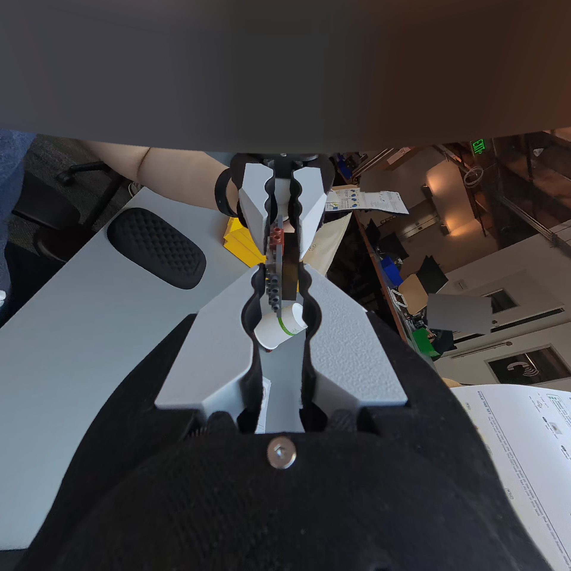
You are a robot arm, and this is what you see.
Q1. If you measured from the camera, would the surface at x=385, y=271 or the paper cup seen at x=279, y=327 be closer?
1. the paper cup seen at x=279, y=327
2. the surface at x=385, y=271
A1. 1

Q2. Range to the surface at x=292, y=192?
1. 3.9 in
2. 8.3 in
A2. 2

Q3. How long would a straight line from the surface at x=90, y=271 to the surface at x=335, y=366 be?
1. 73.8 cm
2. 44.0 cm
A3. 2

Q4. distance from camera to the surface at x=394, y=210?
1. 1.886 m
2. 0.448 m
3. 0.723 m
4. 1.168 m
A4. 4

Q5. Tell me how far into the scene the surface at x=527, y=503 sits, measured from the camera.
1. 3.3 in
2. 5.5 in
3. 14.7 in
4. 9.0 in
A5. 3

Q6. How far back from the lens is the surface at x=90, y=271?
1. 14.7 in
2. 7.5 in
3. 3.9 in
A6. 1

